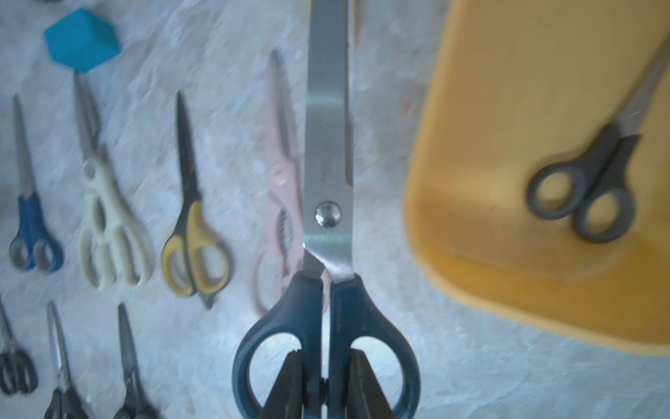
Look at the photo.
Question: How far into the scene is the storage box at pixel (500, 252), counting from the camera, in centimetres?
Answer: 18.9

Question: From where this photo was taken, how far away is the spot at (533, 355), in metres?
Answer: 0.195

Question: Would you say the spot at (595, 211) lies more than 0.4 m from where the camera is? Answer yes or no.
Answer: no

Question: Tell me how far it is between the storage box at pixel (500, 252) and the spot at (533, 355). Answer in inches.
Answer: 3.1

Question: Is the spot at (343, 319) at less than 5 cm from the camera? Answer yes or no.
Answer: no

